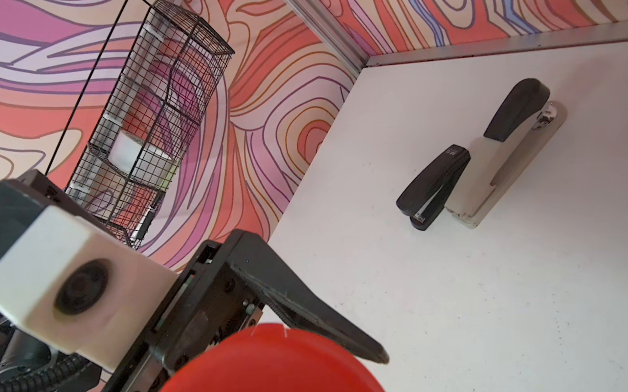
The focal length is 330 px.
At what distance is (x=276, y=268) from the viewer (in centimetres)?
16.4

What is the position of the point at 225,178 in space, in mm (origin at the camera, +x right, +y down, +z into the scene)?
(-199, -35, 714)

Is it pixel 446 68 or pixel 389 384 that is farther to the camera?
pixel 446 68

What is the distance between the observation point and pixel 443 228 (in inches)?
17.26

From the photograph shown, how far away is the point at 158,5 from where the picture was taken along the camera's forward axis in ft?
1.808

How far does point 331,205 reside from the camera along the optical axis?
2.043 ft

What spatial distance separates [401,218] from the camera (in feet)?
1.617

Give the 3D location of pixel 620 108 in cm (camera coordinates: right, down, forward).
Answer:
(29.6, -7.6, 36.8)

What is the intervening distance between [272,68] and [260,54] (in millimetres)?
34

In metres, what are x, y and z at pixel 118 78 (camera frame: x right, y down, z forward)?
(-0.331, -0.183, 0.538)

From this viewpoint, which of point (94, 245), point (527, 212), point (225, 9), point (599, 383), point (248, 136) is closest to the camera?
point (94, 245)

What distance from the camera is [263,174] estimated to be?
0.756 m

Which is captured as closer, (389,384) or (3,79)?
(389,384)

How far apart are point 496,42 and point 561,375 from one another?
0.426 m

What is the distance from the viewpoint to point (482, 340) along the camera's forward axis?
0.347m

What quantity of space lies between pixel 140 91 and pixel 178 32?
0.117 m

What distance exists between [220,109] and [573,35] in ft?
1.814

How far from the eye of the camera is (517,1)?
476mm

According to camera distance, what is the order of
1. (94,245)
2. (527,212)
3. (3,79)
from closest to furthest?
(94,245) < (527,212) < (3,79)

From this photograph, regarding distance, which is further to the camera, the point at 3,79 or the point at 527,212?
the point at 3,79

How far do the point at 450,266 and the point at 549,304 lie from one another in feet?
0.336

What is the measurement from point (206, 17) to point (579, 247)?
2.121 feet

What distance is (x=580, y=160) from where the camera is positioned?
370 millimetres
